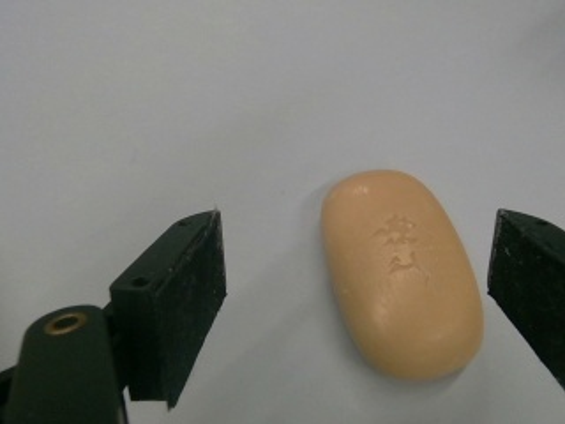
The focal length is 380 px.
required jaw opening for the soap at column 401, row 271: 6 centimeters
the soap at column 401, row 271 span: 9 centimeters
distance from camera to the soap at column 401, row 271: 15 centimeters
